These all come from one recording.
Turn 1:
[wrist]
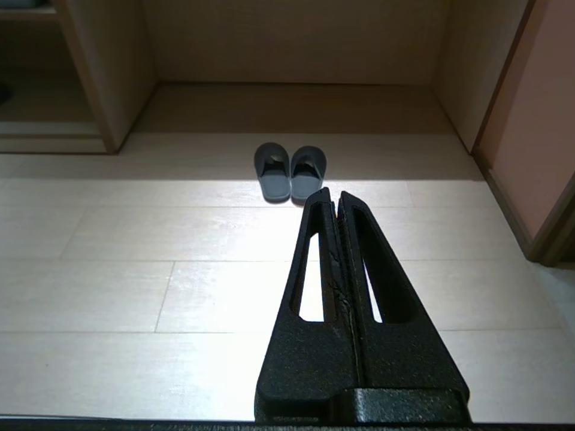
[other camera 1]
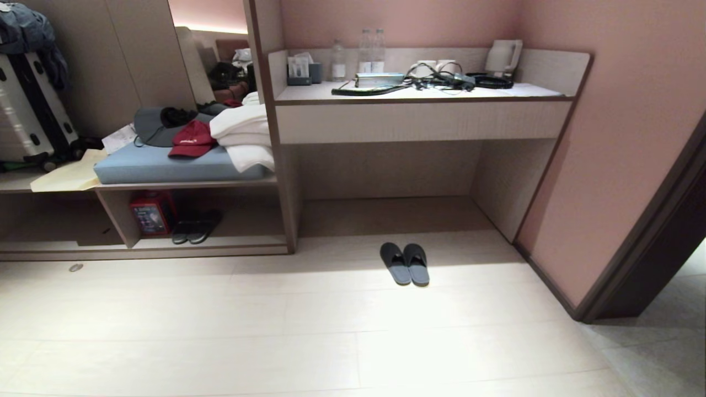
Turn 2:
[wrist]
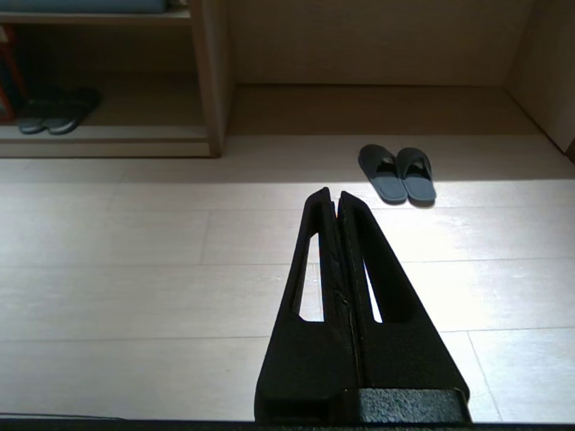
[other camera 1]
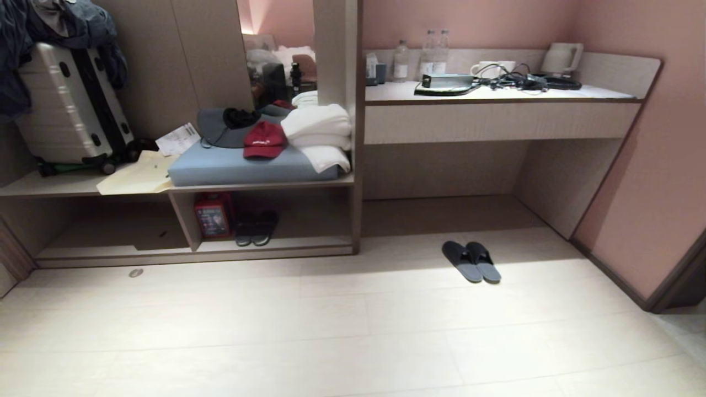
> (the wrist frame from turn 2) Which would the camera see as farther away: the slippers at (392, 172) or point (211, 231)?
the slippers at (392, 172)
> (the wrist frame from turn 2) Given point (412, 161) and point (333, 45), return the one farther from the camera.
point (333, 45)
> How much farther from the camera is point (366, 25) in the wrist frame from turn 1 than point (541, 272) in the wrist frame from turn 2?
563 millimetres
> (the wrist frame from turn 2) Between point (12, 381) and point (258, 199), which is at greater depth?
point (258, 199)
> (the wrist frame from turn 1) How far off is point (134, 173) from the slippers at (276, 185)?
about 450 millimetres
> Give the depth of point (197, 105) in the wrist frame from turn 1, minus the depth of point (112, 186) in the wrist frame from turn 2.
355 millimetres
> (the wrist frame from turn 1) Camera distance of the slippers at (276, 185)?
about 1159 millimetres
